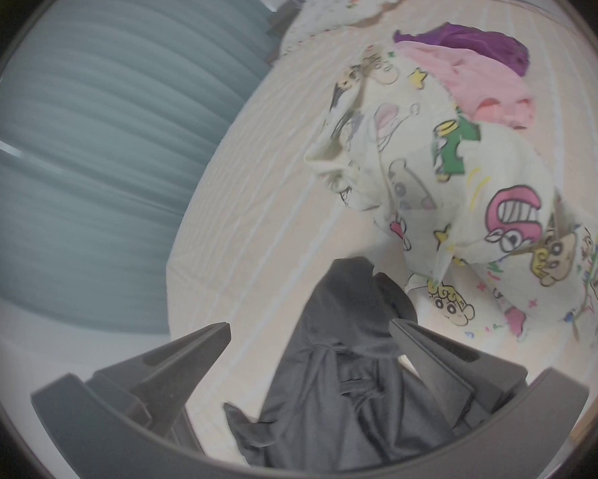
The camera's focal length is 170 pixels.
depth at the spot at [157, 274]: 135 centimetres
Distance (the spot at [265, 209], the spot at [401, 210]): 28 centimetres
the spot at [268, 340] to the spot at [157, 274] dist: 169 centimetres
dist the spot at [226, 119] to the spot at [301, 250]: 130 centimetres
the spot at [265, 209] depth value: 35 centimetres
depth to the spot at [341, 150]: 15 centimetres
